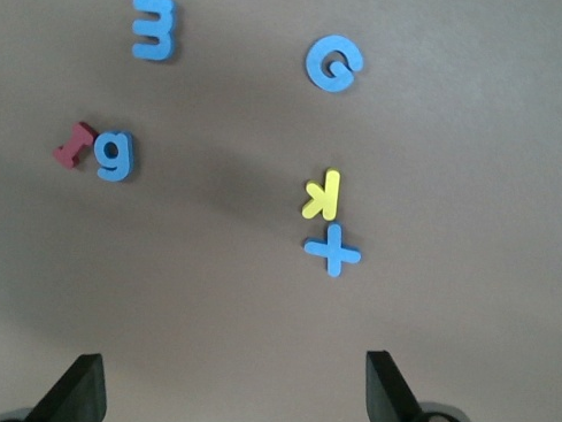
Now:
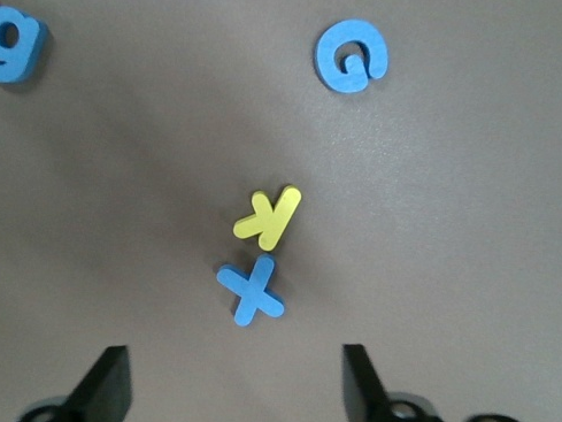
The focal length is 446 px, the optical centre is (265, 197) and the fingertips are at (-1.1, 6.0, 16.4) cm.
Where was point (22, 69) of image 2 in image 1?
[127, 166]
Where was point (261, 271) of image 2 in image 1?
[333, 235]
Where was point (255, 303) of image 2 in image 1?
[338, 258]
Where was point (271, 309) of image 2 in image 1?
[351, 258]
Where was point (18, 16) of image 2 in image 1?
[112, 136]
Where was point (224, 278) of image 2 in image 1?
[310, 249]
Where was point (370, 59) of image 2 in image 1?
[348, 59]
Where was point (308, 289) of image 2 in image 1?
[373, 235]
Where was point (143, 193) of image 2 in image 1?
[233, 212]
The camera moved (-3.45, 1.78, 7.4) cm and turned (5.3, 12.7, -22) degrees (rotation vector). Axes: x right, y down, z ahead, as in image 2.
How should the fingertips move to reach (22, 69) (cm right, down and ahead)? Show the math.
Match in image 1: (127, 166)
Lens distortion: small
Corrected for the turn = (127, 166) rotated by (-5.3, -12.7, 22) degrees = (29, 132)
Shift in y = 132 - 69 = 63 px
Pixels from centre = 132 - 197 = -65 px
Depth = (focal length * move down - pixels from centre * move ahead) / shift = (446 * 1.78 - (-65) * 7.4) / 63 = (793.88 - (-481)) / 63 = 1274.88 / 63 = 20.2 cm
Right of the camera: about -11.1 cm
Down from the camera: about -5.9 cm
From the fingertips = (right, down, depth) - fingertips = (-11.1, -5.9, 20.2) - (-1.1, 6.0, 16.4) = (-10.0, -11.9, 3.8) cm
Would closing now pinch that exact spot? no
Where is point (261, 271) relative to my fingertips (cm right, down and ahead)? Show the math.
Match in image 1: (333, 235)
Lens distortion: small
Corrected for the turn = (333, 235) rotated by (-5.3, -12.7, 22) degrees = (209, 280)
Shift in x = 209 - 261 = -52 px
Pixels from centre = 209 - 265 = -56 px
Depth = (focal length * move right - pixels from centre * move ahead) / shift = (446 * (-3.45) - (-56) * 7.4) / (-52) = (-1538.7 - (-414.4)) / (-52) = -1124.3 / (-52) = 21.6 cm
Right of the camera = (x - centre x) * depth / focal length = (261 - 265) * 21.6 / 446 = -0.2 cm
Down from the camera = (y - centre y) * depth / focal length = (271 - 197) * 21.6 / 446 = 3.6 cm
From the fingertips = (right, down, depth) - fingertips = (-0.2, 3.6, 21.6) - (-1.1, 6.0, 16.4) = (0.9, -2.4, 5.2) cm
Would closing now pinch that exact spot? no
